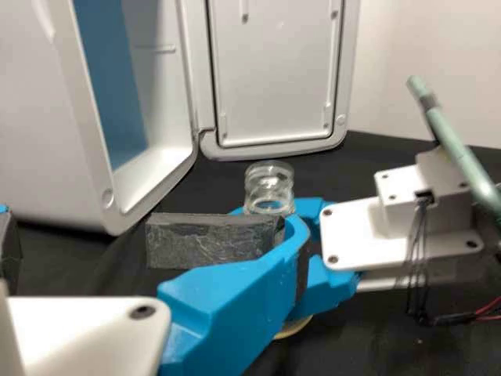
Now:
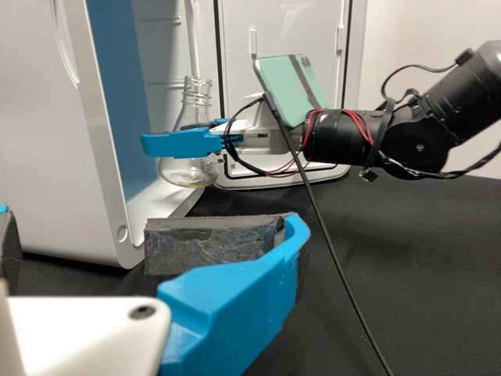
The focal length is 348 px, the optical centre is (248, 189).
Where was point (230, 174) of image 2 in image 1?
[222, 143]
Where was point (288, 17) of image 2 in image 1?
out of view
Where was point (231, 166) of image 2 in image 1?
[223, 135]
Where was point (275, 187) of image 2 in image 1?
[269, 158]
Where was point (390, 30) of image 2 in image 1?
out of view
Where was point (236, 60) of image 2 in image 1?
[226, 22]
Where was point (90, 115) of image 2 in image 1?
[67, 71]
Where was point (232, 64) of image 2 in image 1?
[222, 26]
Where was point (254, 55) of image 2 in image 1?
[245, 15]
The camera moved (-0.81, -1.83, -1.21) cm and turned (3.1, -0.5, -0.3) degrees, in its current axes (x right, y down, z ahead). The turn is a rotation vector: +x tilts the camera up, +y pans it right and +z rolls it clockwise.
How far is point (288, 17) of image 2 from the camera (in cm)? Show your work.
Match in image 1: out of view, so can't triangulate
Depth ≈ 53.4 cm
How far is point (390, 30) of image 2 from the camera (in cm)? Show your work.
Match in image 1: out of view, so can't triangulate
Depth ≈ 63.3 cm
